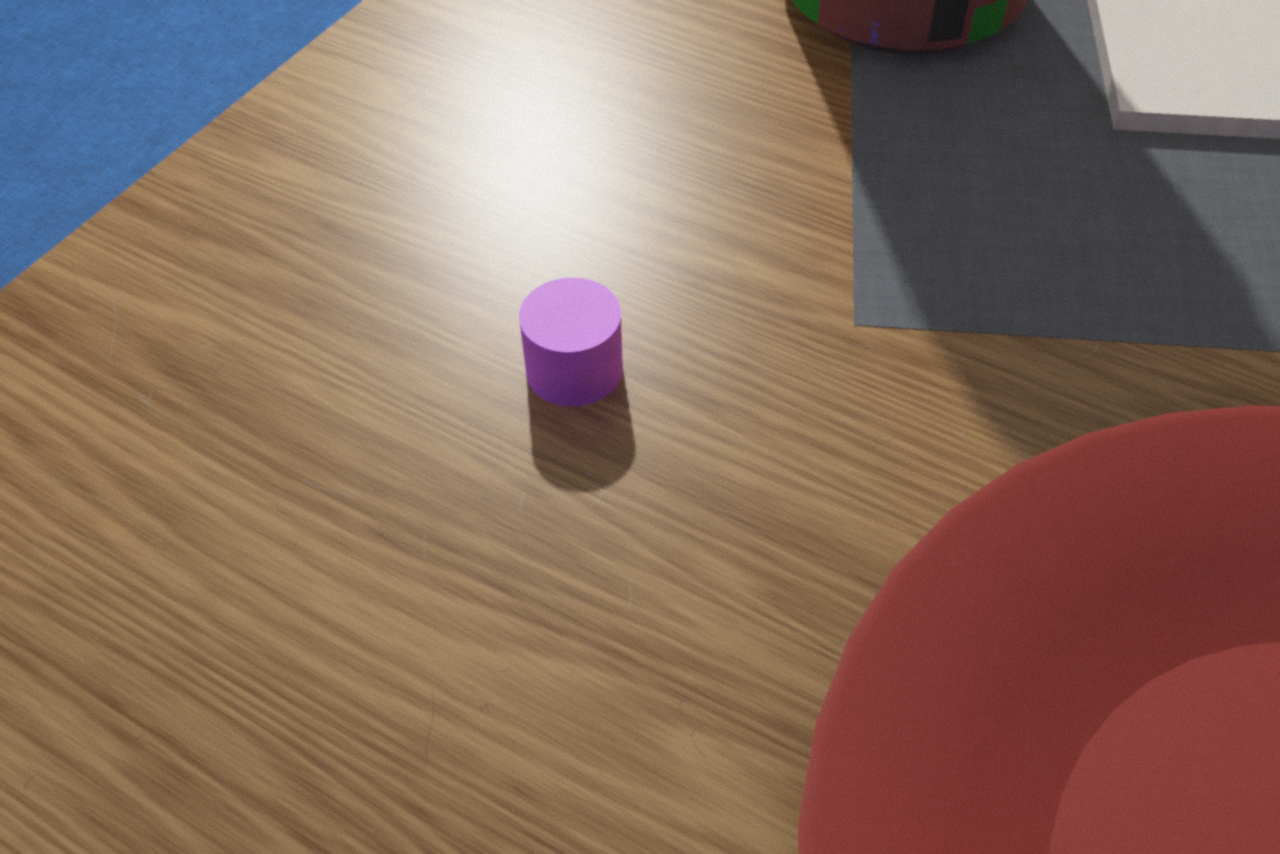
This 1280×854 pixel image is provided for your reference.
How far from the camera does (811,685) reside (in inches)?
10.25

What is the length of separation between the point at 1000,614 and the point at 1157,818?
47 millimetres

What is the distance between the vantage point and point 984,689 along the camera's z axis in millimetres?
246

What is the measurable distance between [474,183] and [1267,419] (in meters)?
0.216

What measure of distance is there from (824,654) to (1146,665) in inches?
2.59

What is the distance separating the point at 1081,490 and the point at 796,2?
0.207 meters

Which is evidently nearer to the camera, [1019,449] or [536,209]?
[1019,449]

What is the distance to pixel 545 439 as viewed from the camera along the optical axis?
0.989 ft

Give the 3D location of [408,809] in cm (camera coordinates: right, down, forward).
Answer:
(-4.6, 7.5, 24.5)

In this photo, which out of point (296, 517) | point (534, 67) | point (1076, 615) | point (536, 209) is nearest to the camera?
point (1076, 615)

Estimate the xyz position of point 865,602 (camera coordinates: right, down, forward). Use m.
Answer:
(0.049, 0.038, 0.273)

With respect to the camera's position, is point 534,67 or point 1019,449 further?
point 534,67

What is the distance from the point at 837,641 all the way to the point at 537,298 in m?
0.108

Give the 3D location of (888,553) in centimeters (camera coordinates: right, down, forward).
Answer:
(5.6, 2.8, 28.0)

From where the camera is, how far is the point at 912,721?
0.237m

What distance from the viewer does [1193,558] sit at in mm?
266

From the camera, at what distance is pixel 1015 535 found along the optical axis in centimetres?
25.9

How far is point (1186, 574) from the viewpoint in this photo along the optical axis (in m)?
0.265

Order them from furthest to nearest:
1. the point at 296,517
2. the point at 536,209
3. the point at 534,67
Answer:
the point at 534,67, the point at 536,209, the point at 296,517

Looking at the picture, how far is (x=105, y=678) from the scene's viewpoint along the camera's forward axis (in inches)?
10.37

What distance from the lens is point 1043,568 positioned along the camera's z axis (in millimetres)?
259

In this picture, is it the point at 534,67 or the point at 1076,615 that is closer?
the point at 1076,615

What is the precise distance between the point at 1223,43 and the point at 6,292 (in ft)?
1.194
